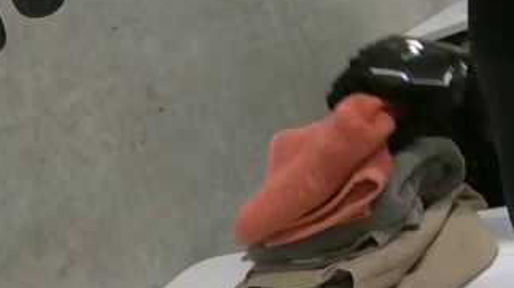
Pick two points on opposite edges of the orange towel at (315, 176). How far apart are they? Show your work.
Actual size ≈ 17.6 cm
Edges: (237, 217), (386, 141)
Size in the image = √((386 - 237)² + (217 - 141)²) = 167 px
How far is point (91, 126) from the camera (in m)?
0.891
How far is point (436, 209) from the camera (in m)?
0.623
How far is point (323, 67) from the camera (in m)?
1.488
